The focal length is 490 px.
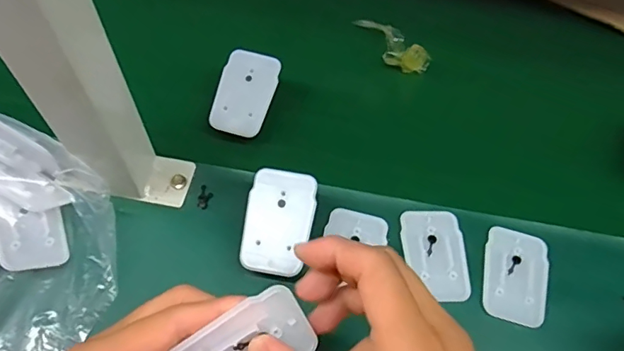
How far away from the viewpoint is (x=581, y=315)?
1.114 feet

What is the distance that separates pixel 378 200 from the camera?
1.225ft

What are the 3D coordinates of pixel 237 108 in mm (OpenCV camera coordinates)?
(-59, -52, 386)

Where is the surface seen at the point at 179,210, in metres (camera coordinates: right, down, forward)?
(-0.097, 0.026, 0.362)

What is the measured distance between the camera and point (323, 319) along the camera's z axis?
0.259 meters

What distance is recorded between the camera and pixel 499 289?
343 millimetres

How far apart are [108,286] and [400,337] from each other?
22.1 cm

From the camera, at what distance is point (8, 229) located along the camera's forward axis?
0.323 meters

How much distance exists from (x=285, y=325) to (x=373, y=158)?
0.741 ft

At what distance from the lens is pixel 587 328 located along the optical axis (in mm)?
336

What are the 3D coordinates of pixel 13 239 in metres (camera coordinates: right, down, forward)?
(-0.196, 0.042, 0.323)

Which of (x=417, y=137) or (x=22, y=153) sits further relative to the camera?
(x=417, y=137)

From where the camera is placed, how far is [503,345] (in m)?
0.327

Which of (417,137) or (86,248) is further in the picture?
(417,137)

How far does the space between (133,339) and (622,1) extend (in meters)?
0.550

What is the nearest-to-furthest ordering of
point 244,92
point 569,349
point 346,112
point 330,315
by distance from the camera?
point 330,315 → point 569,349 → point 244,92 → point 346,112

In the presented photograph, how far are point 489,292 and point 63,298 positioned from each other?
288 millimetres

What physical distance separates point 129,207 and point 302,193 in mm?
131

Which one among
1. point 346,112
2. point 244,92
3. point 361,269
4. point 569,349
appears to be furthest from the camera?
point 346,112

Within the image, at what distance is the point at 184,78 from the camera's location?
47.3cm

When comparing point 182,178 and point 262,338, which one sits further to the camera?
point 182,178

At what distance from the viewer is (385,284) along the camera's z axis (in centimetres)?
20.6

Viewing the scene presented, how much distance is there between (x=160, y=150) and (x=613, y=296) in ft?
1.134
